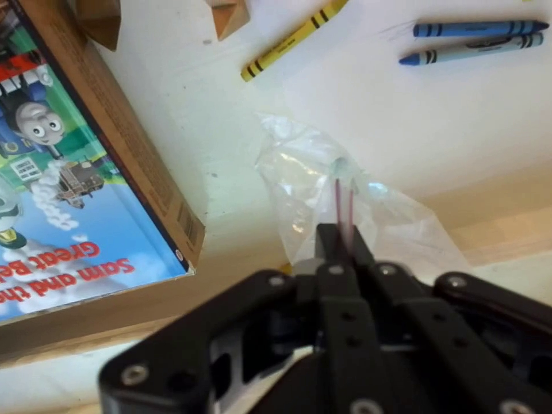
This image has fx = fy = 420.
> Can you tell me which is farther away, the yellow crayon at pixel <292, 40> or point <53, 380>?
point <53, 380>
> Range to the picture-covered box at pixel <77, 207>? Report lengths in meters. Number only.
0.282
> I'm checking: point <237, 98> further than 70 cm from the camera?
no
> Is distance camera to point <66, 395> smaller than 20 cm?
no
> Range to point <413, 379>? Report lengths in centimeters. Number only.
8.8
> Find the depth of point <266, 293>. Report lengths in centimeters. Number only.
11.3
